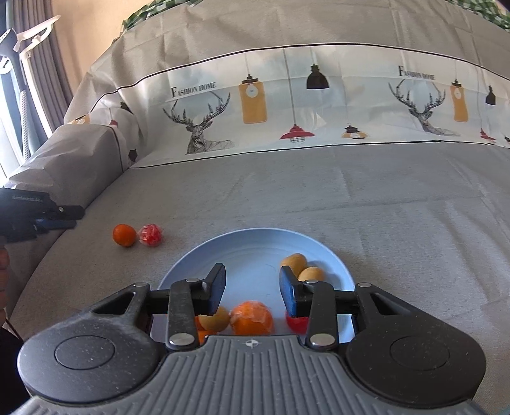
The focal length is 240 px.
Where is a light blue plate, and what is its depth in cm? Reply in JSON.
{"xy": [255, 249], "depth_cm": 27.8}
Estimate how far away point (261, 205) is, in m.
0.36
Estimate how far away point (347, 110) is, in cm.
51.9
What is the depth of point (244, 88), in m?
0.54
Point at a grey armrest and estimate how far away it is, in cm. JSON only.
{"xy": [69, 153], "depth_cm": 36.9}
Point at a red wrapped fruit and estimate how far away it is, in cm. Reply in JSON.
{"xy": [151, 235], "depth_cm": 31.4}
